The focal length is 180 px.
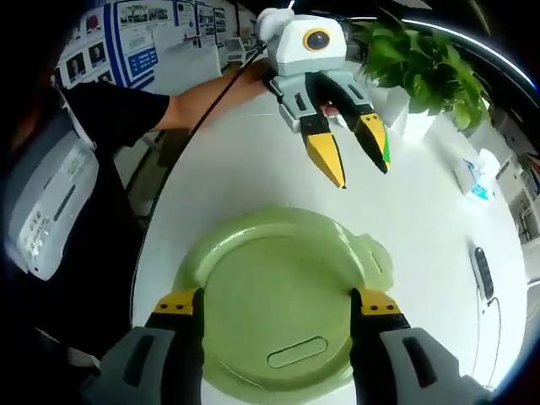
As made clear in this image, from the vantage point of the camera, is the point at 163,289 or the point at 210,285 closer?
the point at 210,285

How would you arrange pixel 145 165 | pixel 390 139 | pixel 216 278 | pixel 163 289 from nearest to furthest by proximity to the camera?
pixel 216 278
pixel 163 289
pixel 390 139
pixel 145 165

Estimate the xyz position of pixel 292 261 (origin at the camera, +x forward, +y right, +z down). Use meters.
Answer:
(0.134, 0.010, 0.041)

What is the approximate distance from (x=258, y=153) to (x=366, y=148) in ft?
0.655

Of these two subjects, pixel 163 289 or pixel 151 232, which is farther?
pixel 151 232

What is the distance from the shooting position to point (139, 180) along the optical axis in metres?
1.272

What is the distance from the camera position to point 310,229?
14.2 centimetres

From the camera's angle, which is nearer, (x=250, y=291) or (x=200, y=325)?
(x=200, y=325)

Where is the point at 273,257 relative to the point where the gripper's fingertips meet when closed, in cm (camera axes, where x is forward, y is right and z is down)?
(0.7, -1.5, -1.7)

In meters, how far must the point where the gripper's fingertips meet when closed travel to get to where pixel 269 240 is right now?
0.038

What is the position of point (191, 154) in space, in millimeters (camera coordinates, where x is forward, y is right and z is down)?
(311, -174, -105)

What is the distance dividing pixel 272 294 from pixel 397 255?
7.38 inches

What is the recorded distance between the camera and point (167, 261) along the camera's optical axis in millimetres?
197

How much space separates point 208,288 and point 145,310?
14.7 centimetres

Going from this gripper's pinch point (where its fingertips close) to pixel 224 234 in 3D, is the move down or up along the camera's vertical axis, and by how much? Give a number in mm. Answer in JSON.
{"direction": "up", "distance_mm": 34}

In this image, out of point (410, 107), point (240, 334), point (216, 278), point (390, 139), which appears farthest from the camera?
point (390, 139)

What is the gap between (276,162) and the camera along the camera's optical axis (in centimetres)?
29.3

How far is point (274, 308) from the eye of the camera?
0.114 metres

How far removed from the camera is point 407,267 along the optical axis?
19.1 centimetres

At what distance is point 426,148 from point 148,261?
66.2 cm

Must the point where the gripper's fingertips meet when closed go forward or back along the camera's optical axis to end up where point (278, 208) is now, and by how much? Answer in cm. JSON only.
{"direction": "forward", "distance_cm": 2.4}

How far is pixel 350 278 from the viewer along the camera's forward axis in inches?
4.84

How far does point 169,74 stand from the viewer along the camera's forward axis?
0.805m

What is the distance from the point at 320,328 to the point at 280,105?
19.6 cm

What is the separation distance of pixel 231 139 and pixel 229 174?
3.92 inches

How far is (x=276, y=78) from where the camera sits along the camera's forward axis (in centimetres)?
15.2

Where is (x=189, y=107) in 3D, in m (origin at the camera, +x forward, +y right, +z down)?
(0.277, -0.175, -0.197)
